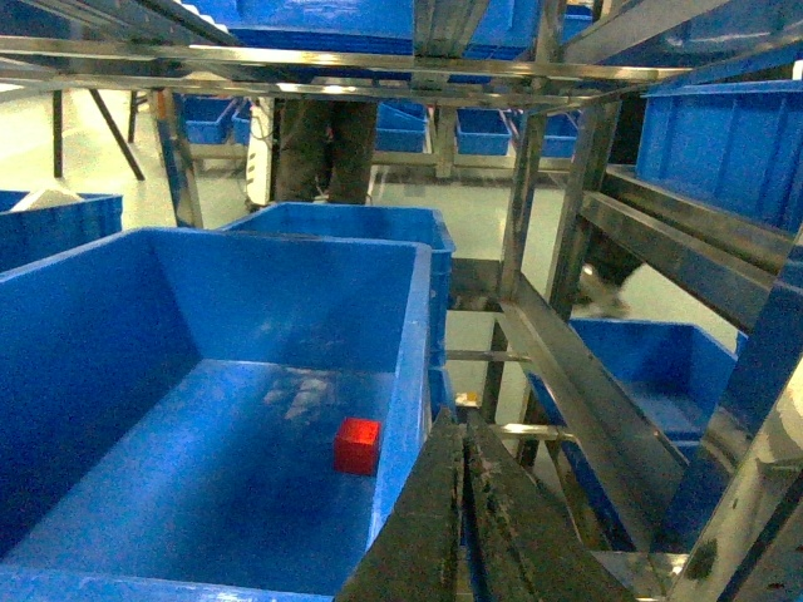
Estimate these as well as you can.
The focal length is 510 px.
Q1. How much more must the gripper move forward for its fingers to be level with the block at (358, 445)?
A1. Approx. 25.4 cm.

Q2. left/right distance from the fingertips to the block at (358, 445)
A2. My estimate is 6.1 cm left.

Q3. Find how much the block at (358, 445) is above or below the end effector axis, per the wrist camera.
A3. 26.1 cm down in the tool frame.

